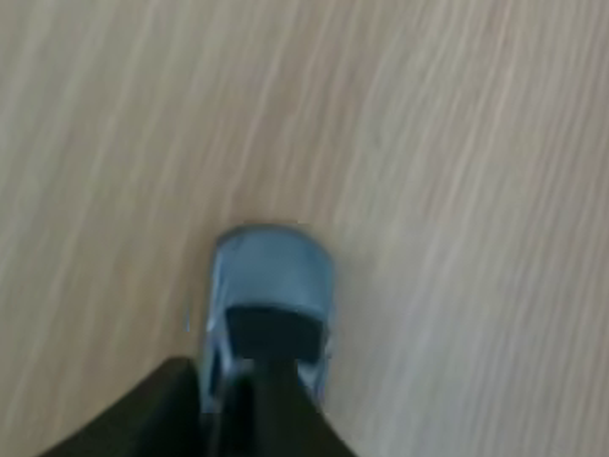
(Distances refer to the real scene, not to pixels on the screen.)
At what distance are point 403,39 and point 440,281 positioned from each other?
0.196 ft

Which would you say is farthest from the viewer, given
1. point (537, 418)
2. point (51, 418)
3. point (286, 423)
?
point (537, 418)

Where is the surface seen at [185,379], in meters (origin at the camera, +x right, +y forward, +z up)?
(-0.019, 0.107, -0.025)

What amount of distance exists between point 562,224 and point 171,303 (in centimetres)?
9.8

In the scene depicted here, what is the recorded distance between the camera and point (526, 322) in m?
0.161

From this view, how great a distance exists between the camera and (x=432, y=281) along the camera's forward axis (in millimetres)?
157

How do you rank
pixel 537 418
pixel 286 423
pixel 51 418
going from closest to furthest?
pixel 286 423, pixel 51 418, pixel 537 418

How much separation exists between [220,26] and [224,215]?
0.146ft

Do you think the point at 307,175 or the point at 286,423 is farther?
the point at 307,175

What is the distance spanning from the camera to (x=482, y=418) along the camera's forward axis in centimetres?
15.7

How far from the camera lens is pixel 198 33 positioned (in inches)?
5.91

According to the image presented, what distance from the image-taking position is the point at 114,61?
0.146 meters

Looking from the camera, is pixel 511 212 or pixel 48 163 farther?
pixel 511 212

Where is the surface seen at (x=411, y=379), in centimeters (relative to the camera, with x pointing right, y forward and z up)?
(2.5, 15.5, -3.5)

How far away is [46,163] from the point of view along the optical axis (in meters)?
0.142

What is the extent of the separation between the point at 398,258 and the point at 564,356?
4.9cm

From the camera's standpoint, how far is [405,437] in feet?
0.504

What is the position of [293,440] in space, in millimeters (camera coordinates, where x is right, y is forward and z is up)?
(-1, 84, -27)

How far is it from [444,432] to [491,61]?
9.1 centimetres

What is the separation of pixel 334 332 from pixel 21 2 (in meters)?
0.102

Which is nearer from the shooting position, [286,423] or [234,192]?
[286,423]

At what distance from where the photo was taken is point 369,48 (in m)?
0.158

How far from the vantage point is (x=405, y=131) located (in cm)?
15.8
